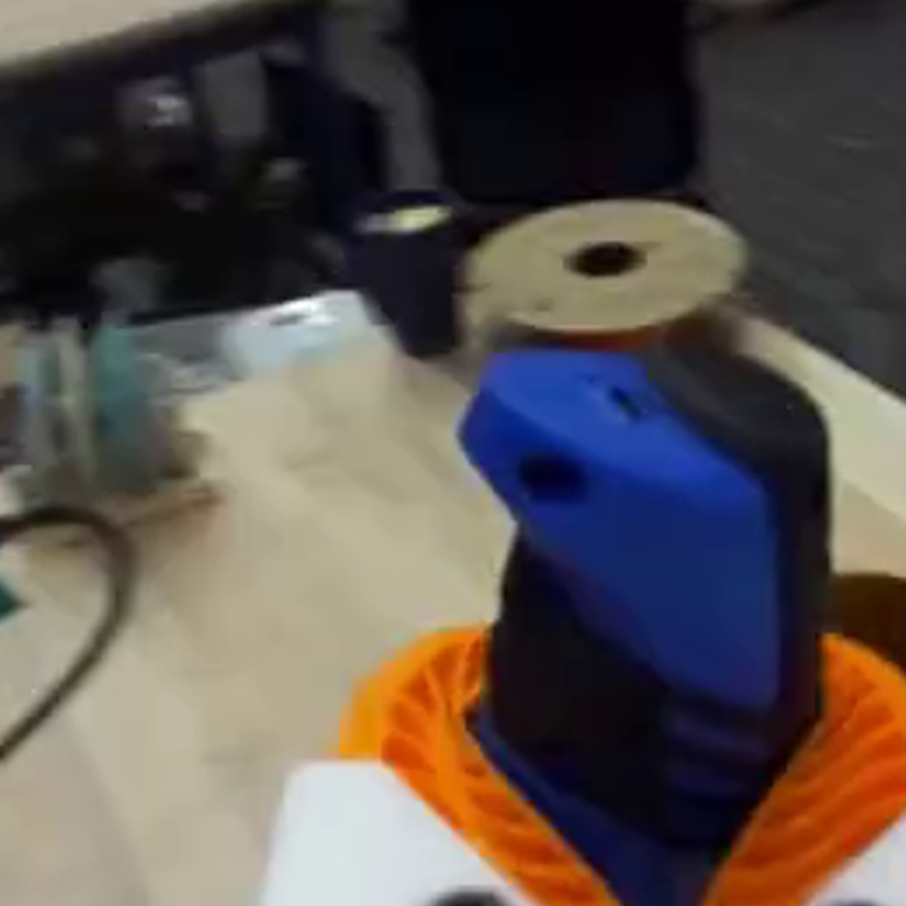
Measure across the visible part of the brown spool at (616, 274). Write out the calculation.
Real size ≈ 21.4 cm
Opposite edges: (470, 274), (739, 274)
Size in the image = 739 − 470 = 269 px
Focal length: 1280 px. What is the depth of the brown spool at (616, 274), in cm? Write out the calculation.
Depth = focal length × real size / size in the image = 1280 × 21.4 / 269 = 101.8 cm
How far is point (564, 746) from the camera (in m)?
0.172
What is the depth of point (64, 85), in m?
1.974
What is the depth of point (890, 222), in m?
3.078
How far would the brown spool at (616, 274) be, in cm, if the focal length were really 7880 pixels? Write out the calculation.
Depth = focal length × real size / size in the image = 7880 × 21.4 / 269 = 626.9 cm
